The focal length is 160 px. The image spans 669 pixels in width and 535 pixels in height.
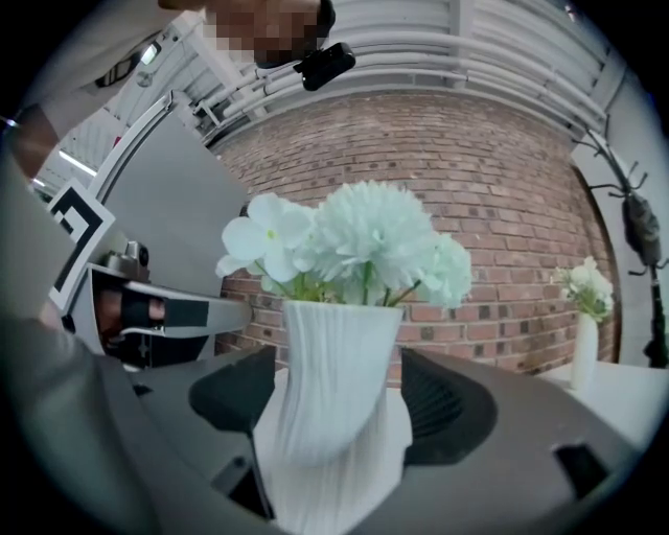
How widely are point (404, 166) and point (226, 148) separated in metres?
1.567

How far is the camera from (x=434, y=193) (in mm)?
508

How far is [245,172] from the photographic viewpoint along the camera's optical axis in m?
0.837

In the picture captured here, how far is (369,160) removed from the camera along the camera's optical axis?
2.018ft

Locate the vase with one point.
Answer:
(335, 388)

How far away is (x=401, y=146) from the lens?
59.6 centimetres

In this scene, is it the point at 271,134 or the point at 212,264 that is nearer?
the point at 212,264

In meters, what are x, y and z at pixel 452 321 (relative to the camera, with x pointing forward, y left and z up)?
(0.399, -0.342, -0.160)

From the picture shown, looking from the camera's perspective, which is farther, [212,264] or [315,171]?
[315,171]

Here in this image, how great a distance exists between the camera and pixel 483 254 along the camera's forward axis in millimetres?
415

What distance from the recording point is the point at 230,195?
1.867 ft

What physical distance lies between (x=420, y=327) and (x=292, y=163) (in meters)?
0.928

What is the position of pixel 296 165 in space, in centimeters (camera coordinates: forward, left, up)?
(71.8, 21.0, 52.5)

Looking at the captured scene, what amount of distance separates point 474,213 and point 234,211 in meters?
0.958

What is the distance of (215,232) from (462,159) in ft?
3.576

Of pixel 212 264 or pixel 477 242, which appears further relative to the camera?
pixel 212 264

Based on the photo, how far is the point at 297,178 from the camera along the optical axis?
690 millimetres

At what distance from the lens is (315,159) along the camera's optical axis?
69.7cm
